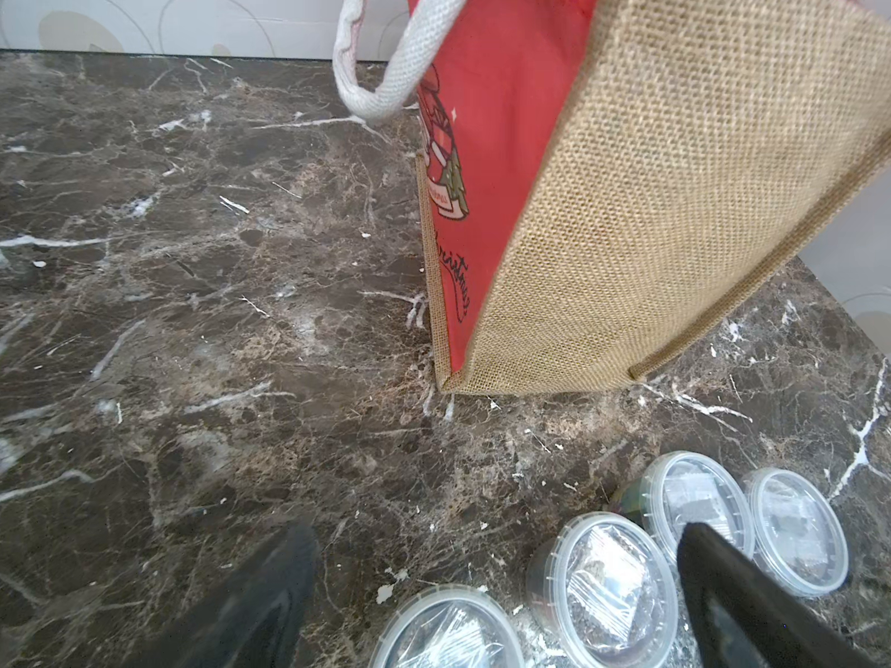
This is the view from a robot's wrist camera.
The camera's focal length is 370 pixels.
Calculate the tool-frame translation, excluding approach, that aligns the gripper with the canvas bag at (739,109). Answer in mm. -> Right by 86 mm, up by 94 mm.
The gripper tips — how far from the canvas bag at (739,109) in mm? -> Approximately 155 mm.
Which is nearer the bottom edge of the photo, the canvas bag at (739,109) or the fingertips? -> The fingertips.
